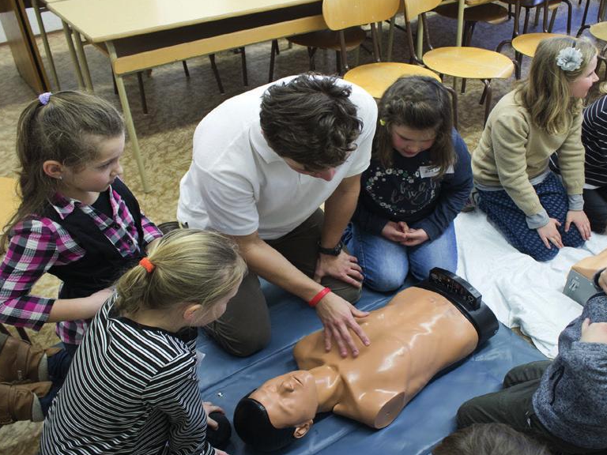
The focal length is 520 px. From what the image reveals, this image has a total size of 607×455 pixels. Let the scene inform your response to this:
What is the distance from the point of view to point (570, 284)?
197cm

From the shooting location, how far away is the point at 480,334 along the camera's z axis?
1635 mm

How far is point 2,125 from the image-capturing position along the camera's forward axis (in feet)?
11.6

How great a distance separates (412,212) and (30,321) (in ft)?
4.34

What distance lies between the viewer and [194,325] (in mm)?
1142

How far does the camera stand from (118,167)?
1.32 metres

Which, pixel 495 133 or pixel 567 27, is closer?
pixel 495 133

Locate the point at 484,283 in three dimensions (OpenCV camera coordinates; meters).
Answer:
(0.73, 0.23, 2.09)

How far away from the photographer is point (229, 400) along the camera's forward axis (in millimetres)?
1633

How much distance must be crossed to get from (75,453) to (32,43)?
3.17 m

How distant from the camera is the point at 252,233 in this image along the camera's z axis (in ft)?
5.11

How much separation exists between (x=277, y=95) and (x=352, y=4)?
1.96m

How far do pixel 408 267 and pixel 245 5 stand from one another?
167 cm

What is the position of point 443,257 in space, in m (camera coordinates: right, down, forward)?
(0.54, 0.12, 2.00)

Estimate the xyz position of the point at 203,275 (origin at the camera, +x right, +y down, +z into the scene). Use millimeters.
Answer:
(-202, 97, 1066)

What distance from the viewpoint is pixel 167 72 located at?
4202mm

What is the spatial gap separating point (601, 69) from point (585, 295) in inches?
112

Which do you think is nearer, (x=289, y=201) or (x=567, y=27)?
(x=289, y=201)

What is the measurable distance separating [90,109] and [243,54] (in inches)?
107

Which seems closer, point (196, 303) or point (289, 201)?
point (196, 303)

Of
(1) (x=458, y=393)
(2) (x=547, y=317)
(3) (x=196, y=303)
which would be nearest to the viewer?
(3) (x=196, y=303)

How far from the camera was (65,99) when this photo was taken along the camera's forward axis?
1236mm

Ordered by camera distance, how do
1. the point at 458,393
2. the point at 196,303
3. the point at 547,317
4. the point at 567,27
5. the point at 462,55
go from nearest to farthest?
the point at 196,303 → the point at 458,393 → the point at 547,317 → the point at 462,55 → the point at 567,27
